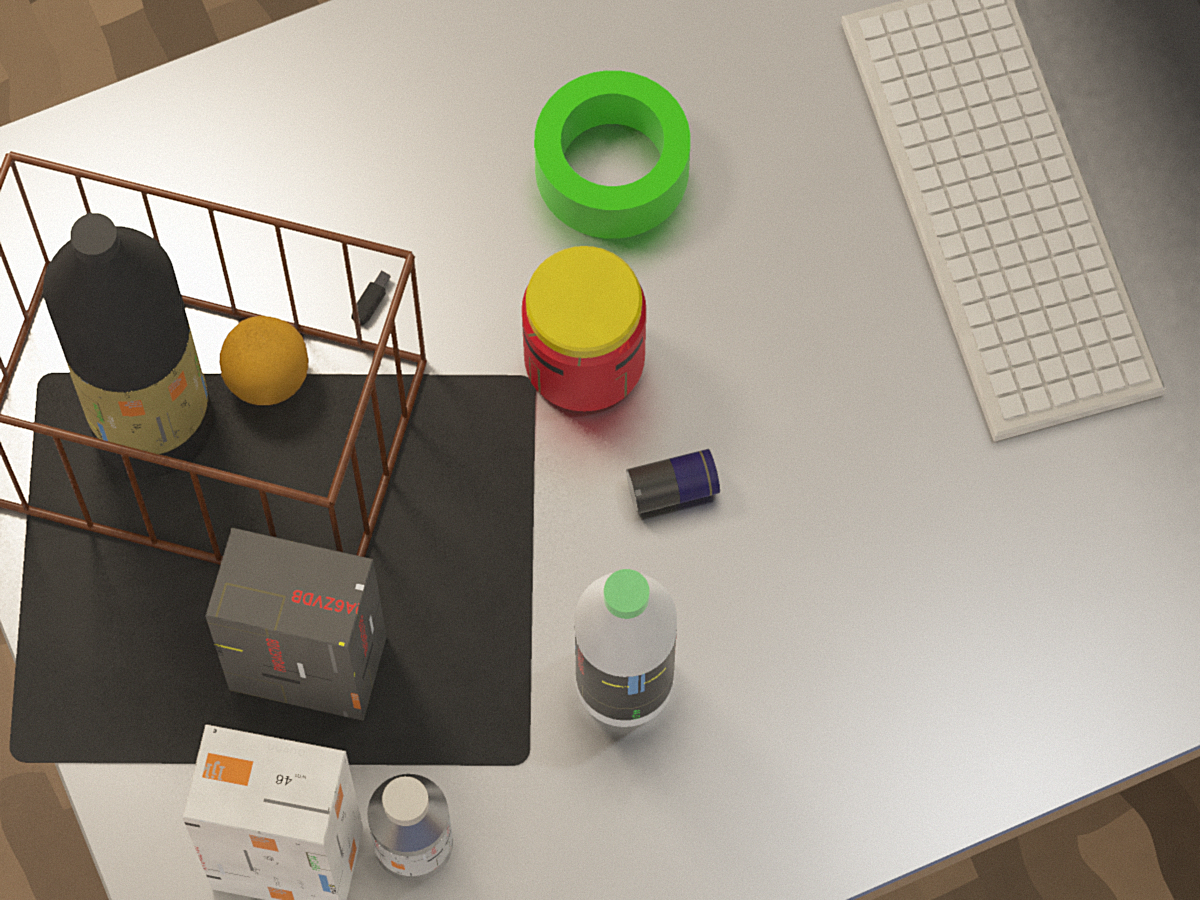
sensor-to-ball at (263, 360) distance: 7.9 ft
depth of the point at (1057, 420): 8.0 ft
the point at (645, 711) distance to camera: 7.7 ft
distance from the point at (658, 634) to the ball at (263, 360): 1.2 ft
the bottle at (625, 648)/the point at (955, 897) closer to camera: the bottle at (625, 648)
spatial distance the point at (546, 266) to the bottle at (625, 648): 1.0 ft
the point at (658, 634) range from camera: 7.4 ft
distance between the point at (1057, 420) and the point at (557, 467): 1.2 ft
